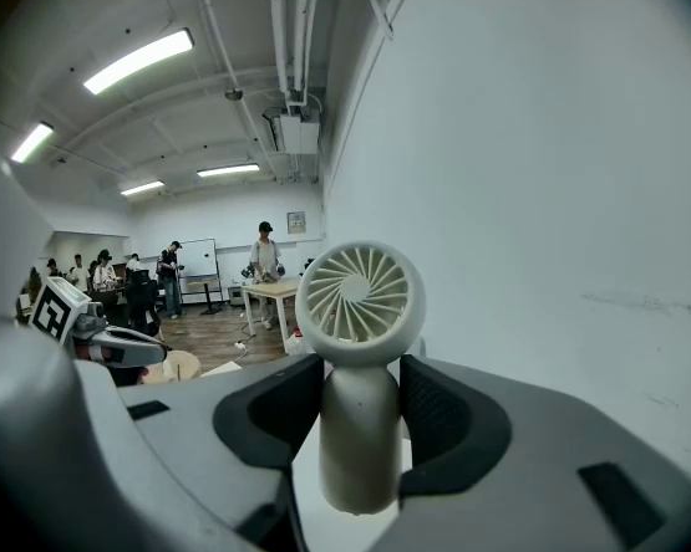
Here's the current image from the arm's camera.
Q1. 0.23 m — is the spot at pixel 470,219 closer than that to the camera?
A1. no

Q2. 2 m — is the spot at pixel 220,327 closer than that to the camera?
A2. no

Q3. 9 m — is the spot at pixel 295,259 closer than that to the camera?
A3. yes

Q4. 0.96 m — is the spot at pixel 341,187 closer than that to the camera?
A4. no

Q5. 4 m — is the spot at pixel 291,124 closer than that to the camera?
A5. yes

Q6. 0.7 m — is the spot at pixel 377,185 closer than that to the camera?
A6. no

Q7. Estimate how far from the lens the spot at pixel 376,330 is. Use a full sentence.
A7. The spot at pixel 376,330 lies at roughly 0.1 m from the camera.

